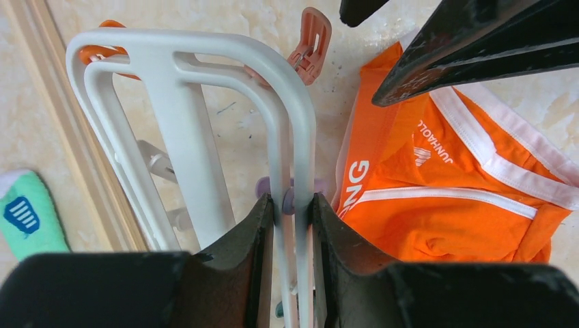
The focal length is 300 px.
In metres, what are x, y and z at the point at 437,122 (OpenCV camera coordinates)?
(0.123, -0.035, 0.252)

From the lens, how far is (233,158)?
1.007 ft

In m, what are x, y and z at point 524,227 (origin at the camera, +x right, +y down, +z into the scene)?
(0.182, 0.051, 0.231)

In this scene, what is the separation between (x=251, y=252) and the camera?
7.9 centimetres

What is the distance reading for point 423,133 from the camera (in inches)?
10.05

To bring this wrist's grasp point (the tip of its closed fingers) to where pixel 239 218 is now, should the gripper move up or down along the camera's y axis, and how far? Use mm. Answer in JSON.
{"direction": "down", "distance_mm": 39}

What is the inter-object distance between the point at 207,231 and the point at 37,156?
13.35 inches

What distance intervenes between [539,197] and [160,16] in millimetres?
390

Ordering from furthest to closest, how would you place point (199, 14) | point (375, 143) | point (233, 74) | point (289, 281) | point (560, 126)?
point (199, 14)
point (560, 126)
point (375, 143)
point (289, 281)
point (233, 74)

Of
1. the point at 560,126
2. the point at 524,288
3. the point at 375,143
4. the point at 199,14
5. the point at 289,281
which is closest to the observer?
the point at 524,288

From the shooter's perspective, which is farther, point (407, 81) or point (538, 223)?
point (538, 223)

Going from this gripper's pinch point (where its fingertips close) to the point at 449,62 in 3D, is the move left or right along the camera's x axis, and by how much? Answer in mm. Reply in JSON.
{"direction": "right", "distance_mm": 56}

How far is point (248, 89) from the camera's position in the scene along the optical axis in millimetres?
106

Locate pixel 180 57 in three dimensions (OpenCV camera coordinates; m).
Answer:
(-0.044, -0.041, 0.113)

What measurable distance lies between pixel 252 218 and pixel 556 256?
280 millimetres

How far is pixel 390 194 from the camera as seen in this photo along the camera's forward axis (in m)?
0.27

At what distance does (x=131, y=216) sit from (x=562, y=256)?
435mm

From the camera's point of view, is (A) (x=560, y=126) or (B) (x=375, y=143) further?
(A) (x=560, y=126)

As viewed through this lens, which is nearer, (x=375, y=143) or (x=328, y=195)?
(x=375, y=143)

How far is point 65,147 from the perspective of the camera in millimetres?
355

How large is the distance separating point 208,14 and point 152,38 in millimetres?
214

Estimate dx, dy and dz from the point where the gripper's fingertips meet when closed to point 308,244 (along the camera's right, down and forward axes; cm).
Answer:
(0.7, 2.1, 0.0)

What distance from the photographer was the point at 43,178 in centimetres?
37.7

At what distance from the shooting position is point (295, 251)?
15.6 cm

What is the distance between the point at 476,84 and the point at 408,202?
0.11 meters

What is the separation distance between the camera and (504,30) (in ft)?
0.31

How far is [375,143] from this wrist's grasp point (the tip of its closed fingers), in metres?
0.09
